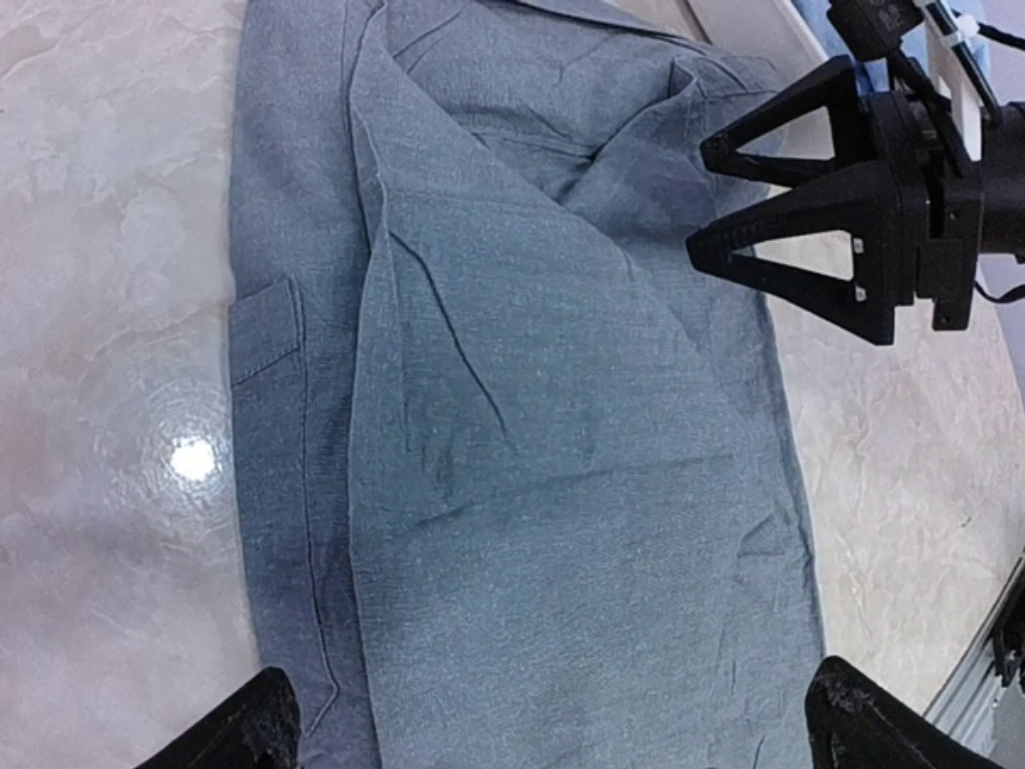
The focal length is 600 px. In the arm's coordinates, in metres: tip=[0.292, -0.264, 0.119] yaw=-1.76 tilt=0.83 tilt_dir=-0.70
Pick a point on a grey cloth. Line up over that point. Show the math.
Grey cloth: at (520, 500)
Where the gripper would land: (403, 635)
Error right in the image ≈ 0.043 m
Error up in the image ≈ 0.046 m
Image right, in the arm's axes = (cos(yaw), sin(yaw)) = (cos(-1.76), sin(-1.76)) = (-0.188, -0.982)
Image up, in the arm's axes = (-sin(yaw), cos(yaw)) = (0.982, -0.188)
Move = error right * image right + error up * image up = 0.043 * (-0.188, -0.982) + 0.046 * (0.982, -0.188) = (0.037, -0.051) m
Goal = tip + move = (0.292, -0.264) + (0.037, -0.051) = (0.329, -0.315) m
Length of the move = sqrt(0.037^2 + (-0.051)^2) = 0.063 m
Lined up before the move (within 0.02 m)? 0.063 >= 0.02, so no
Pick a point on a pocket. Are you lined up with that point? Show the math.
Pocket: at (265, 320)
Where the gripper would land: (403, 635)
Error right in the image ≈ -0.051 m
Error up in the image ≈ 0.103 m
Image right, in the arm's axes = (cos(yaw), sin(yaw)) = (cos(-1.76), sin(-1.76)) = (-0.188, -0.982)
Image up, in the arm's axes = (-sin(yaw), cos(yaw)) = (0.982, -0.188)
Move = error right * image right + error up * image up = -0.051 * (-0.188, -0.982) + 0.103 * (0.982, -0.188) = (0.111, 0.031) m
Goal = tip + move = (0.292, -0.264) + (0.111, 0.031) = (0.403, -0.233) m
Length of the move = sqrt(0.111^2 + 0.031^2) = 0.115 m
Lined up (within 0.02 m)? 0.115 >= 0.02, so no
